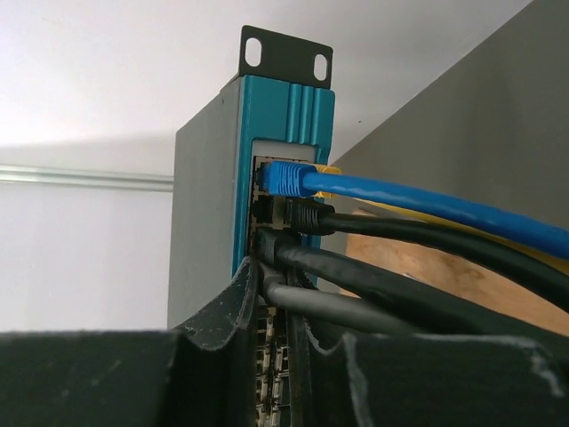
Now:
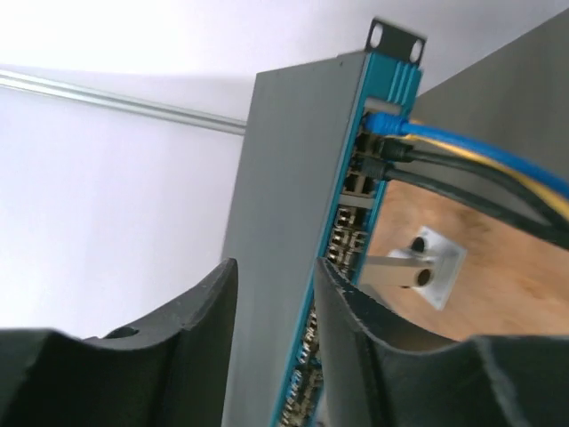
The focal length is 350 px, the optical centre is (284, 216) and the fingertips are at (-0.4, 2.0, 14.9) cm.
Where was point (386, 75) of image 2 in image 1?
[277, 105]
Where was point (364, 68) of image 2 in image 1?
[240, 100]
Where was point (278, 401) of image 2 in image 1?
out of view
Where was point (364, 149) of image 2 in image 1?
[271, 219]
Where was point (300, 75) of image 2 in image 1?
[196, 124]
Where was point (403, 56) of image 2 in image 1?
[302, 75]
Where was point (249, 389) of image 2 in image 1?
out of view
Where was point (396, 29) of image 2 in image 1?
[281, 37]
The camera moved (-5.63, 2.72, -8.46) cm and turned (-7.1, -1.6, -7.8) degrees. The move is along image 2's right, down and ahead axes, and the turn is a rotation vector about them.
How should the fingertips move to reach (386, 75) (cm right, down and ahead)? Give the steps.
Match in image 1: (277, 105)
Lens distortion: small
With the camera's turn undone = (277, 105) rotated by (7.1, 1.6, 7.8) degrees = (306, 56)
Shift in x = 306 - 386 = -80 px
Pixels from centre = 306 - 284 = 22 px
Depth = (focal length · move right - pixels from centre · move ahead) / shift = (350 · (-5.63) - 22 · (-8.46)) / (-80) = (-1970.5 - (-186.12)) / (-80) = -1784.38 / (-80) = 22.3 cm
Right of the camera = (x - centre x) · depth / focal length = (386 - 284) · 22.3 / 350 = 6.5 cm
Down from the camera = (y - centre y) · depth / focal length = (75 - 216) · 22.3 / 350 = -9.0 cm
From the fingertips = (right, down, depth) - fingertips = (6.5, -9.0, 22.3) - (-0.4, 2.0, 14.9) = (6.9, -11.0, 7.4) cm
Between the fingers? no
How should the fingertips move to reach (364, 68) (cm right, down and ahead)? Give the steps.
Match in image 1: (240, 100)
Lens distortion: small
With the camera's turn undone = (240, 100) rotated by (7.1, 1.6, 7.8) degrees = (268, 45)
Shift in x = 268 - 364 = -96 px
Pixels from centre = 268 - 284 = -16 px
Depth = (focal length · move right - pixels from centre · move ahead) / shift = (350 · (-5.63) - (-16) · (-8.46)) / (-96) = (-1970.5 - 135.36) / (-96) = -2105.86 / (-96) = 21.9 cm
Right of the camera = (x - centre x) · depth / focal length = (364 - 284) · 21.9 / 350 = 5.0 cm
Down from the camera = (y - centre y) · depth / focal length = (68 - 216) · 21.9 / 350 = -9.3 cm
From the fingertips = (right, down, depth) - fingertips = (5.0, -9.3, 21.9) - (-0.4, 2.0, 14.9) = (5.4, -11.3, 7.0) cm
Between the fingers? no
